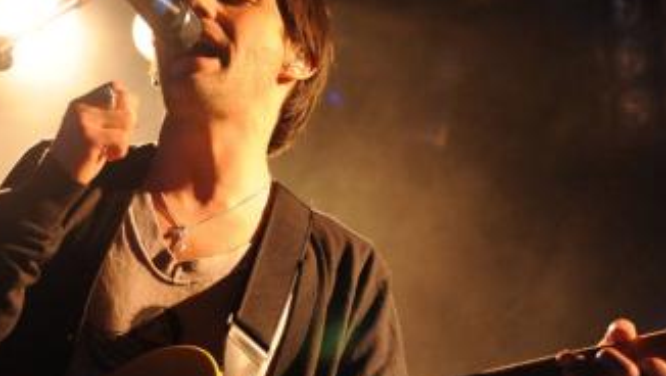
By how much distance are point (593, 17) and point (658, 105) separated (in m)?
0.49

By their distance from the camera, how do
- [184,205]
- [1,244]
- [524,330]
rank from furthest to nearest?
1. [524,330]
2. [184,205]
3. [1,244]

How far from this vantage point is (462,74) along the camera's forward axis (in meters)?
5.14

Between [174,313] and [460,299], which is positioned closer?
[174,313]

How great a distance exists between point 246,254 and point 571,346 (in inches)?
83.1

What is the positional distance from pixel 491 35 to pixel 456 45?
6.5 inches

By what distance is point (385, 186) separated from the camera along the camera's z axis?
494 centimetres

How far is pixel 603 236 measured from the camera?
15.6 ft

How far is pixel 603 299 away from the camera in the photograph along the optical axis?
15.2ft

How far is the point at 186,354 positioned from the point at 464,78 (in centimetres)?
308

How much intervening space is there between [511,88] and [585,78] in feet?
1.07

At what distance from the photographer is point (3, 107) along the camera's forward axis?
4.82 meters

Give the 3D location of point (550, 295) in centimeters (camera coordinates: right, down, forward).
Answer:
(91, 45, 465)

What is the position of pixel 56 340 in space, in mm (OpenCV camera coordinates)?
(-655, 360, 2573)

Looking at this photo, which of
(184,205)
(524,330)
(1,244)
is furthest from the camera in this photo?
(524,330)

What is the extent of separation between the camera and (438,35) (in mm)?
5169

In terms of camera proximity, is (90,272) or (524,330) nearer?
(90,272)

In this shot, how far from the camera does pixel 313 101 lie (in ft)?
11.3

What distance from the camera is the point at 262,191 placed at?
3.10 m

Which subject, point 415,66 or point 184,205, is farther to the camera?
point 415,66

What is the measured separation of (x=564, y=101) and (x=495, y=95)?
0.31 m

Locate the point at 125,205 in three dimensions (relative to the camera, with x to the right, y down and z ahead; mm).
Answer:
(-539, 45, 2842)

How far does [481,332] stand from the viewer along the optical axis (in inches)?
181
